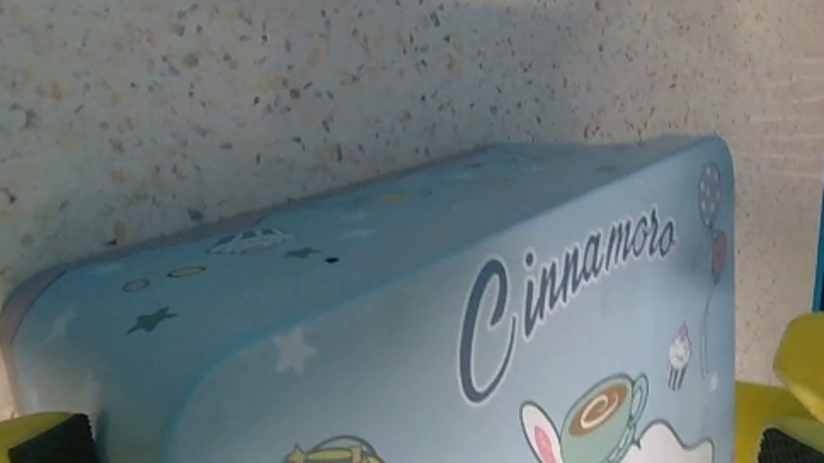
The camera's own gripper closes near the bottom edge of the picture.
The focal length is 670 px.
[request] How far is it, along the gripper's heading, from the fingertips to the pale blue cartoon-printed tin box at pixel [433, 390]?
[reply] The pale blue cartoon-printed tin box at pixel [433, 390] is 10 mm ahead.
